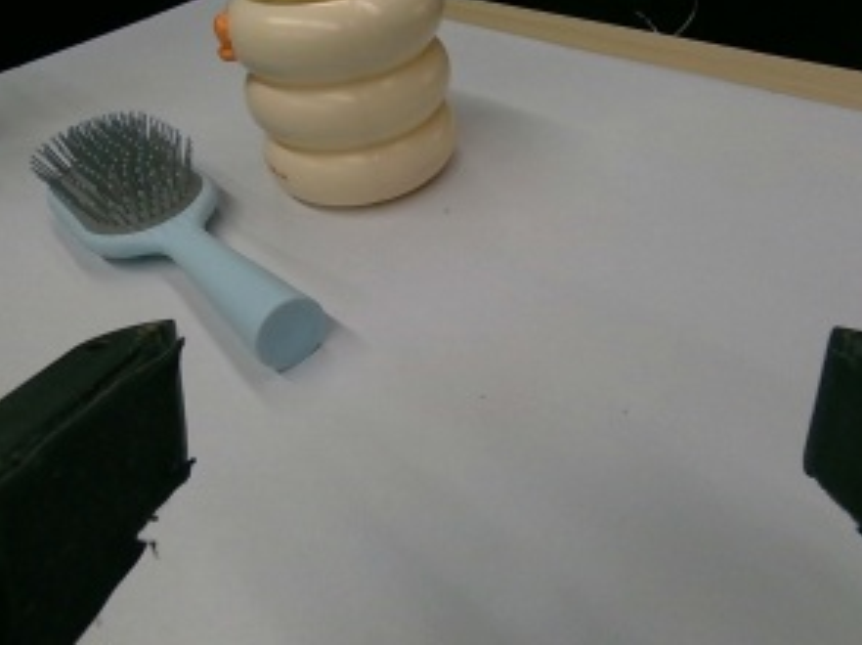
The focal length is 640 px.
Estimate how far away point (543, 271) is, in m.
0.270
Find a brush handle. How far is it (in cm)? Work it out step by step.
Position in the image: (277, 318)
Opposite edges: (221, 309), (262, 268)
Size in pixels = √((262 - 221)² + (309 - 268)²) = 58 px
Real size ≈ 2.3 cm
Distance = focal length · real size / size in pixels = 640 · 2.3 / 58 = 25.4 cm
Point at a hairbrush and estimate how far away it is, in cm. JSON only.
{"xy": [130, 197], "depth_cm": 30.9}
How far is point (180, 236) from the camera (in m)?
0.295
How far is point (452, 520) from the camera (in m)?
0.193
